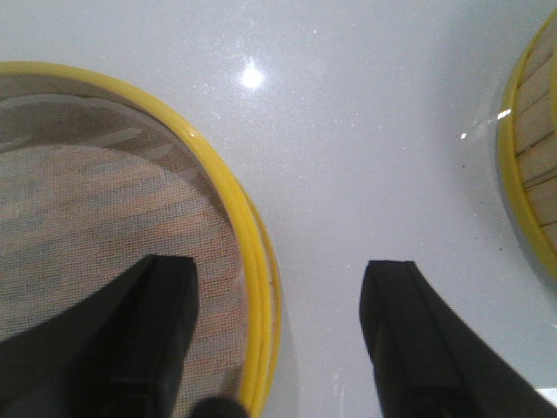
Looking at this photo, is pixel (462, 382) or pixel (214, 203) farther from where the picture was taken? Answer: pixel (214, 203)
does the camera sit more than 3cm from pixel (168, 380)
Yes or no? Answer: yes
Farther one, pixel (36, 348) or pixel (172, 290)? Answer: pixel (172, 290)
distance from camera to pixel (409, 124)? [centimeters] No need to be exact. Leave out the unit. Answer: 24
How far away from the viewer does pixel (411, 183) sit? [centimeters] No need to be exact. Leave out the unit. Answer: 23
